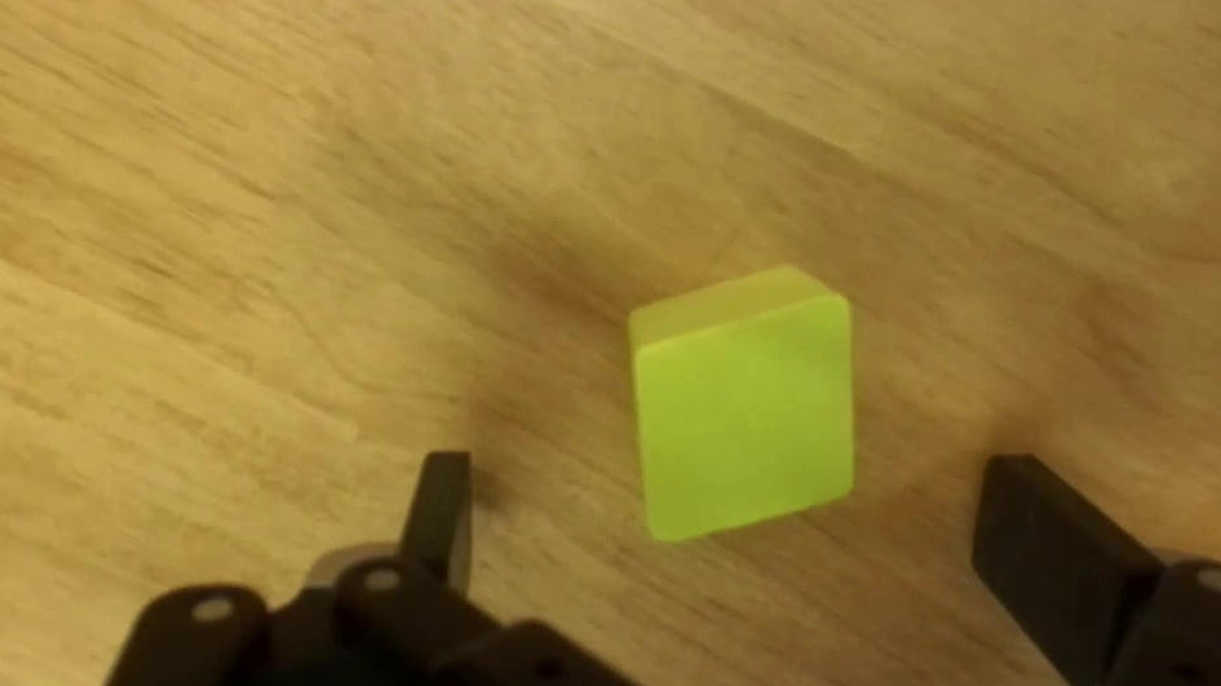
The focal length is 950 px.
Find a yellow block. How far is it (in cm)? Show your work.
Position in the image: (747, 415)
Edge pixels: (634, 412), (853, 393)
Size in the image = sqrt((853 - 634)^2 + (412 - 393)^2) = 220 px
True size: about 2.9 cm
Depth = focal length * true size / size in the image = 950 * 2.9 / 220 = 12.5 cm
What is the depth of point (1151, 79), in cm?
14.6
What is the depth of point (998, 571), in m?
0.15
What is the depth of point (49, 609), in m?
0.18
